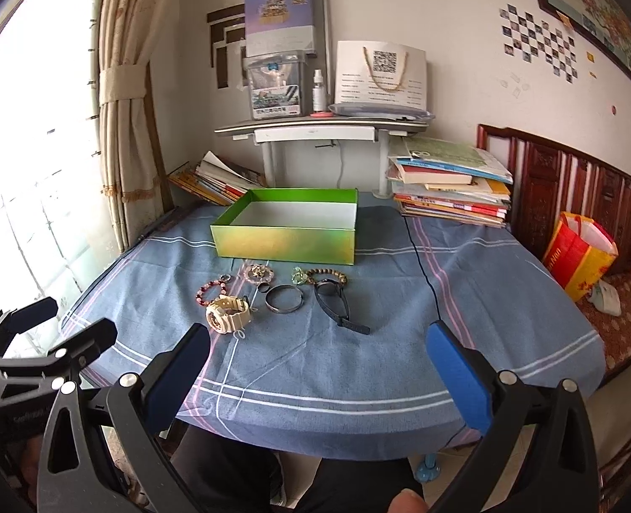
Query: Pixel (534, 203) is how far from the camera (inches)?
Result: 26.9 inches
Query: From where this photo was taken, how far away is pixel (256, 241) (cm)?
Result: 46.9 centimetres
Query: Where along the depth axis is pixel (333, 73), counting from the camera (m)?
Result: 0.601 metres
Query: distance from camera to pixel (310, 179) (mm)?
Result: 822 millimetres
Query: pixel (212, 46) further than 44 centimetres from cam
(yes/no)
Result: Yes
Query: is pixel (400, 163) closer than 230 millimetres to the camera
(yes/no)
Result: No
